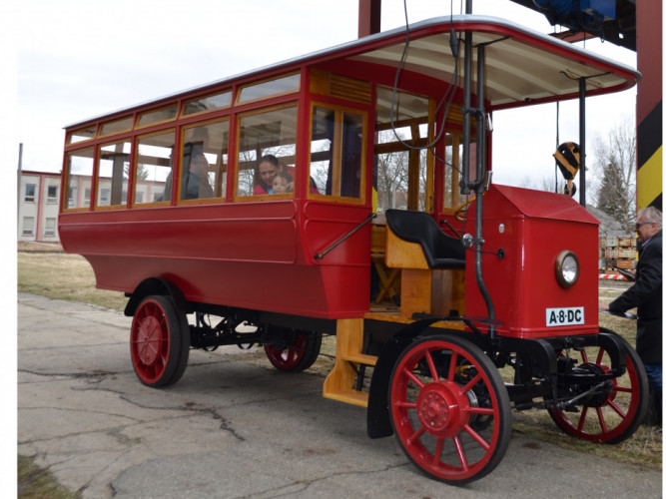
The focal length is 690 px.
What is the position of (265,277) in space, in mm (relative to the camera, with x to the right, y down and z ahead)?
(-539, 226, 5497)

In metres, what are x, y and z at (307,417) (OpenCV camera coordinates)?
(-0.21, 1.35, 5.56)

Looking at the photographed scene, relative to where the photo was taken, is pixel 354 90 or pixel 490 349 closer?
pixel 490 349

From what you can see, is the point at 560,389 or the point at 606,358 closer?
the point at 560,389

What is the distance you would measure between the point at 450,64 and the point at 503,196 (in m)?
1.38

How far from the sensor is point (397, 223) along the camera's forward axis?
5027 mm

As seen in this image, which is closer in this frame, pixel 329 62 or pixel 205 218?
pixel 329 62

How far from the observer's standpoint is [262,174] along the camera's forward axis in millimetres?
5396

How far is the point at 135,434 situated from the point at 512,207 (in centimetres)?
307

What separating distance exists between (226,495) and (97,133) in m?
4.93

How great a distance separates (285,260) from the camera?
16.6 ft

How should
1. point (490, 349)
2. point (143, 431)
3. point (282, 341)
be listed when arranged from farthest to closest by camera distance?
1. point (282, 341)
2. point (143, 431)
3. point (490, 349)

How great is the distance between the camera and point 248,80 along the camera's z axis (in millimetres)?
5522

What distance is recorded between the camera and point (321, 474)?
13.6 ft

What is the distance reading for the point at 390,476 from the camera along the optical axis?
13.5 ft

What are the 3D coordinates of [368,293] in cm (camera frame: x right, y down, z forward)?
(27, 34, 522)

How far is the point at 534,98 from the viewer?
228 inches

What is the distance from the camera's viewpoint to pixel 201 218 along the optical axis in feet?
19.3

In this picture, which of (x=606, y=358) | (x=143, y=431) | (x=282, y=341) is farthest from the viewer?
(x=606, y=358)

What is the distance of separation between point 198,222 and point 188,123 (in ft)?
3.13

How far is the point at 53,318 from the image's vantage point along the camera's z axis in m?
12.0

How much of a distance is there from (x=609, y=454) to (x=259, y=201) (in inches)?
120

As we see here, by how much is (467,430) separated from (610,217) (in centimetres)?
3304
